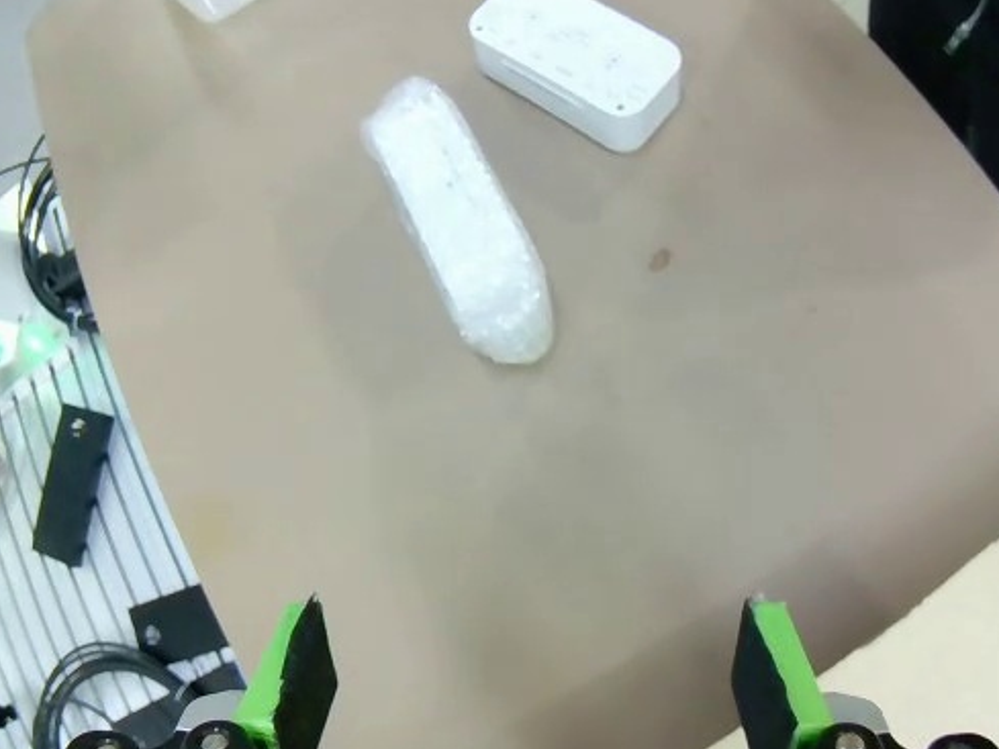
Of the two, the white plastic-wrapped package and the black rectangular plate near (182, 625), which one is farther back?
the black rectangular plate
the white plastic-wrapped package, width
0.052 m
